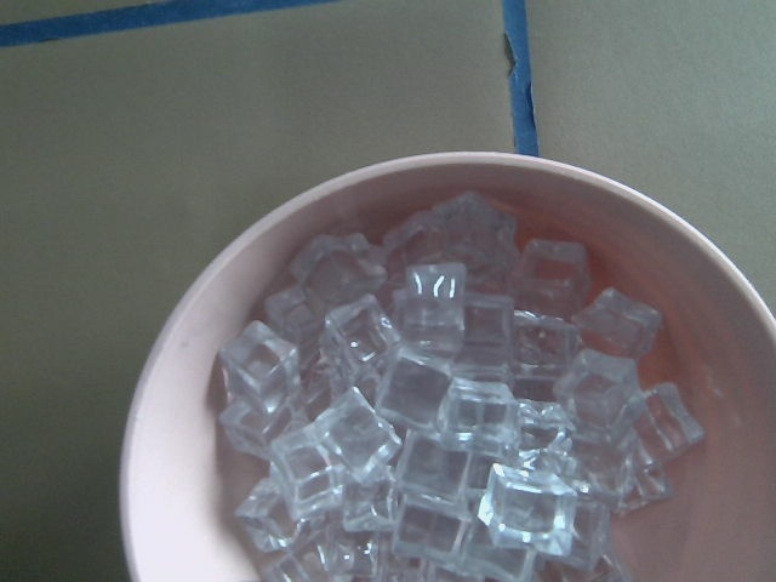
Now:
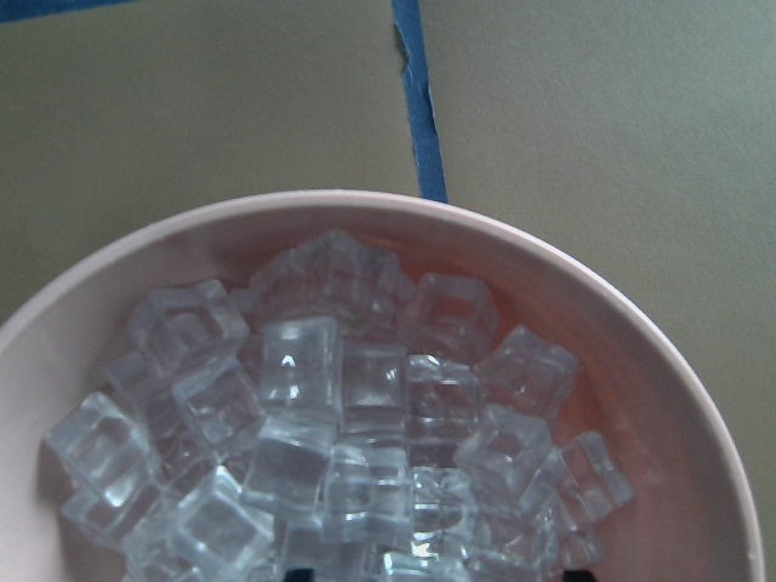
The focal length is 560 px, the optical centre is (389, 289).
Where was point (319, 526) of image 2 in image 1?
[438, 440]
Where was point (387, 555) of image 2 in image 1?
[495, 465]
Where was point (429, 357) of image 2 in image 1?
[528, 312]
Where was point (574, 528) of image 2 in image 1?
[649, 462]
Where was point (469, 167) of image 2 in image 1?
[562, 158]
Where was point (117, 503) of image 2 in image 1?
[270, 410]
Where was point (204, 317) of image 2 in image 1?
[353, 261]
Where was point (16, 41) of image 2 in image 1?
[186, 38]
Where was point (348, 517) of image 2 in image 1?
[460, 435]
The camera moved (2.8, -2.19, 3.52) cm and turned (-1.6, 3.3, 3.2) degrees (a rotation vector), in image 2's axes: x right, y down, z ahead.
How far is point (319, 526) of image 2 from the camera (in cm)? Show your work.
In image 1: (438, 440)
Lens distortion: small
Without the rotation = (438, 440) rotated by (1.6, -3.3, -3.2) degrees = (413, 421)
Parallax in y = 421 − 526 = -105 px
Pixels from centre = 421 − 289 = 132 px
Depth = (focal length × move down − pixels from centre × move ahead) ÷ parallax = (560 × (-2.19) − 132 × 3.52) ÷ (-105) = (-1226.4 − 464.64) ÷ (-105) = -1691.04 ÷ (-105) = 16.1 cm
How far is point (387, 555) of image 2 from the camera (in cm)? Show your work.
In image 1: (495, 465)
Lens distortion: small
Without the rotation = (495, 465) rotated by (1.6, -3.3, -3.2) degrees = (470, 441)
Parallax in y = 441 − 555 = -114 px
Pixels from centre = 441 − 289 = 152 px
Depth = (focal length × move down − pixels from centre × move ahead) ÷ parallax = (560 × (-2.19) − 152 × 3.52) ÷ (-114) = (-1226.4 − 535.04) ÷ (-114) = -1761.44 ÷ (-114) = 15.5 cm
